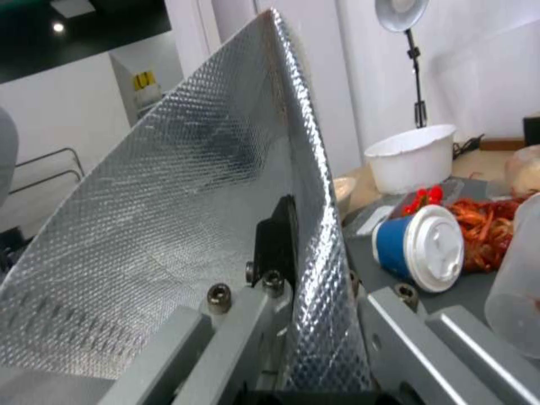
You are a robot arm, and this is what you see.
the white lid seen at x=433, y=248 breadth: 3.2 inches
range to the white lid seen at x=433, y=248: 13.7 inches
